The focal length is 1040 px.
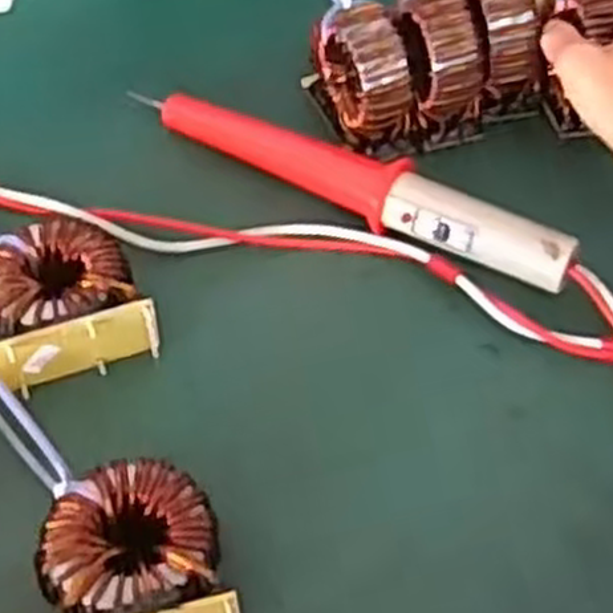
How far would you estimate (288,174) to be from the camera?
0.55 m

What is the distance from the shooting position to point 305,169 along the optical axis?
0.55 meters

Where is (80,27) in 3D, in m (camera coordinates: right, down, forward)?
(-0.142, -0.176, 0.649)

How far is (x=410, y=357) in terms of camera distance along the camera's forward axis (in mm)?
508

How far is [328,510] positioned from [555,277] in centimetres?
15.3

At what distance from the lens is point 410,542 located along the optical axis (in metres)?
0.47

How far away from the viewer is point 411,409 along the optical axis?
49.8cm

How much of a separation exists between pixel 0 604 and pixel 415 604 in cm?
17.1

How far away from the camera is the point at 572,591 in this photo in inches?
17.95

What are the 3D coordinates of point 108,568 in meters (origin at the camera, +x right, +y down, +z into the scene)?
(-0.076, 0.099, 0.420)

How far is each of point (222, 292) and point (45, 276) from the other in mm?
85

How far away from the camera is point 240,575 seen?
0.46 metres

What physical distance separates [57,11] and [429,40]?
10.15 inches

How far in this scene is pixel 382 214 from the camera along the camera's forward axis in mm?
530

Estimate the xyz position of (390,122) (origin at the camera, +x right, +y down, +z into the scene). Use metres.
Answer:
(0.047, -0.102, 0.566)

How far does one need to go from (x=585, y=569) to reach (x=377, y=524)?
92 millimetres

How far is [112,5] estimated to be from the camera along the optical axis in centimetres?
65.9

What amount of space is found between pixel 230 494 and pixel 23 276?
0.14 meters
